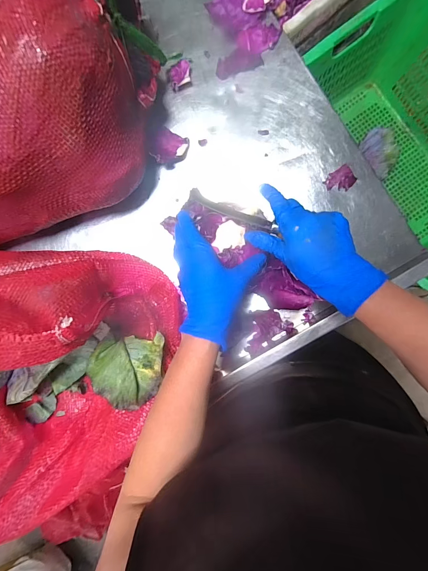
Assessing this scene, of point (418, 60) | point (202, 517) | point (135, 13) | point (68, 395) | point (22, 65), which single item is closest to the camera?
point (202, 517)

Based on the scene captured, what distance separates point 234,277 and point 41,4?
34.5 cm

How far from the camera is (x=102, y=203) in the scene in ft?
1.449

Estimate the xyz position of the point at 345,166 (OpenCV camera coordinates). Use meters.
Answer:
(0.215, -0.195, 0.469)

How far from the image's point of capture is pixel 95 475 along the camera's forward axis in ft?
1.576

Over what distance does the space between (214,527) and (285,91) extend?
581 millimetres

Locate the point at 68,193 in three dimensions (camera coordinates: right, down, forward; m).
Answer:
(-0.208, -0.132, 0.410)

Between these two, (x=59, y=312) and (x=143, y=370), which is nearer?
(x=59, y=312)

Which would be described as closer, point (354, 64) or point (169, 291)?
point (169, 291)

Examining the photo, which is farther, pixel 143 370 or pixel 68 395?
pixel 68 395

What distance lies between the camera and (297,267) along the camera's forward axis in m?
0.345

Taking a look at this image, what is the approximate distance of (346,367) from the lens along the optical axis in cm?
44.0

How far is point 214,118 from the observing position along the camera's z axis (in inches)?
19.60

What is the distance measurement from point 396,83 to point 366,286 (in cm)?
90.1

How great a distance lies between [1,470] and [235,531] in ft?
1.645

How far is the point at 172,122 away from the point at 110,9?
16.4 cm

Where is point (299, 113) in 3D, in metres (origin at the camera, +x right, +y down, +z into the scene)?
(0.142, -0.287, 0.477)

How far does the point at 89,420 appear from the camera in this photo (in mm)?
509

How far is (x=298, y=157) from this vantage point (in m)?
0.477

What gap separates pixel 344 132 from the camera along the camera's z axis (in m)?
0.467

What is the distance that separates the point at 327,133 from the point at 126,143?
1.051 ft

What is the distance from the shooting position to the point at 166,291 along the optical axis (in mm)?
479

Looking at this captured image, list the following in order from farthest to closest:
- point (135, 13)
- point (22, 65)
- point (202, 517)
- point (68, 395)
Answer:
1. point (68, 395)
2. point (135, 13)
3. point (22, 65)
4. point (202, 517)
